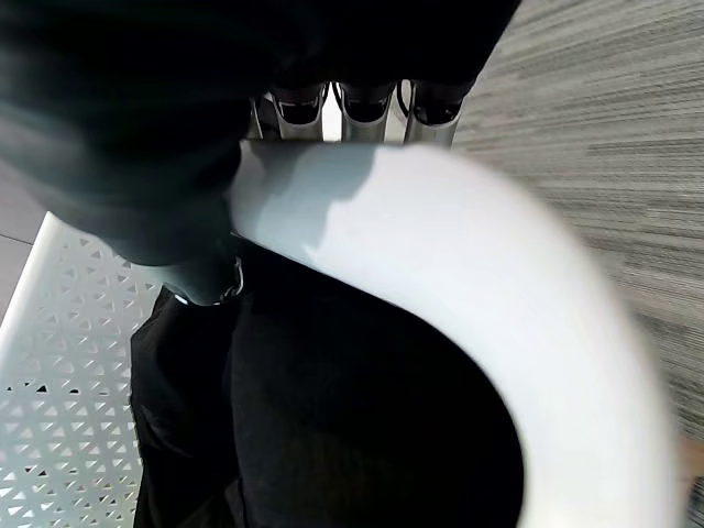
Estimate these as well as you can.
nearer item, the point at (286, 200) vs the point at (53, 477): The point at (286, 200)
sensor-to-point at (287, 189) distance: 8 centimeters
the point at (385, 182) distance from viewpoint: 6 centimeters
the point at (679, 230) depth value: 58 centimeters
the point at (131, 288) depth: 20 centimeters
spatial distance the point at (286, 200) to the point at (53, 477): 25 centimeters
